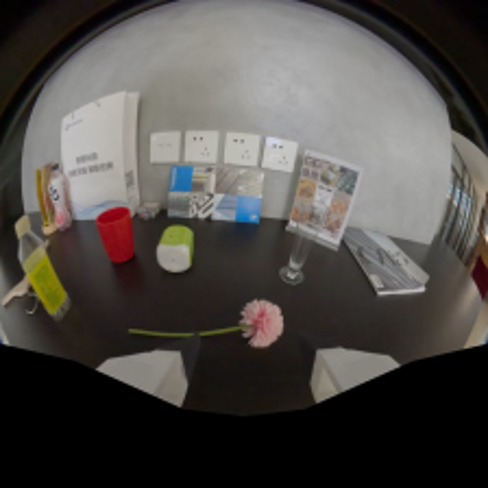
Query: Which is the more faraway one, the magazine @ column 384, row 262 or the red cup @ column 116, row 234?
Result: the magazine
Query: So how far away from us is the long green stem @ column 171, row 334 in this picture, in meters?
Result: about 0.210 meters
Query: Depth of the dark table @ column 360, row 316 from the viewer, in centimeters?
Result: about 26.4 centimeters
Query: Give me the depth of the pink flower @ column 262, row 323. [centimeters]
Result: about 20.7 centimeters
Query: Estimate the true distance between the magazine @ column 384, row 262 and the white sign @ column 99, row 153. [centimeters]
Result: about 78.5 centimeters
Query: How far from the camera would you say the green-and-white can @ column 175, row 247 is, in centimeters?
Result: about 28.2 centimeters
